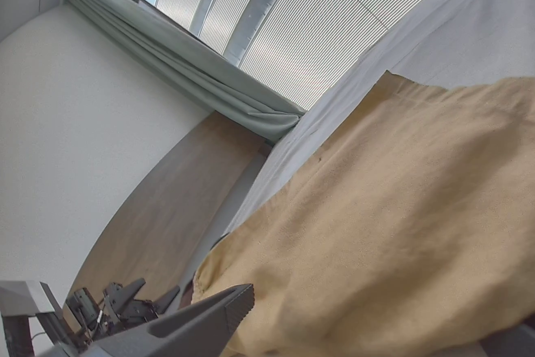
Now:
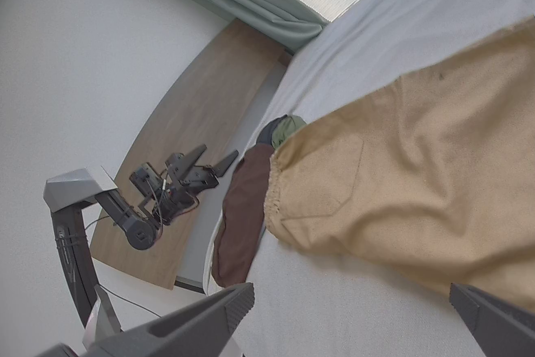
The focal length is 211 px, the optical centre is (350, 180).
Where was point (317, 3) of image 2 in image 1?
[293, 92]
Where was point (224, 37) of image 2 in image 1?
[202, 129]
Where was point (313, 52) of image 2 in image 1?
[285, 144]
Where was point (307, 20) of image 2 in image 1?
[284, 111]
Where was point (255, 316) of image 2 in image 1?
out of view
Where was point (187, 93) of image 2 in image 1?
[158, 188]
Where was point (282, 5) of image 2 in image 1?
[258, 96]
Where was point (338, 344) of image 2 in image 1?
out of view
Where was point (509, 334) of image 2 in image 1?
on the gripper
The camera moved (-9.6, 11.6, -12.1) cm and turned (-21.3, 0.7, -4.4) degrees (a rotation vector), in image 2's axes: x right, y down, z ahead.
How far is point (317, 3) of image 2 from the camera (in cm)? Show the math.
In image 1: (293, 92)
Lens distortion: too large to triangulate
Depth ≈ 100.8 cm
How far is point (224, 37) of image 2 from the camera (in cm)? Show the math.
In image 1: (202, 129)
Lens distortion: too large to triangulate
Depth ≈ 97.7 cm
